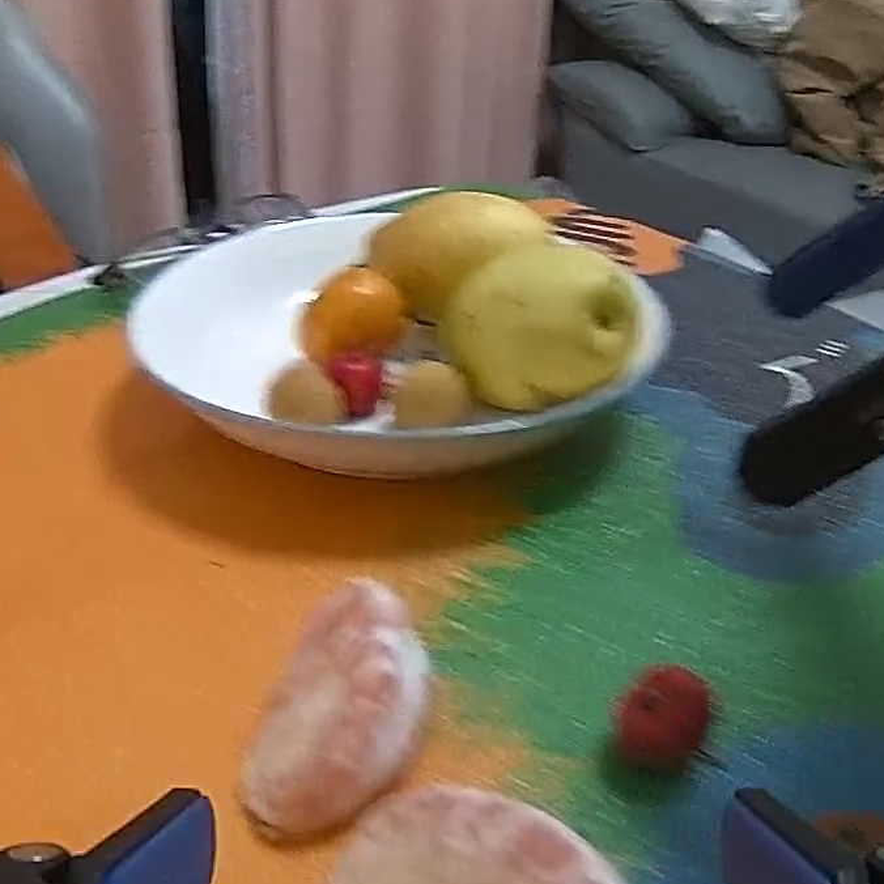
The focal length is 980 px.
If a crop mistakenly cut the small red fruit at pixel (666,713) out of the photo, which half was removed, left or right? Right.
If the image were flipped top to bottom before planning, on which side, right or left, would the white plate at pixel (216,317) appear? Left.
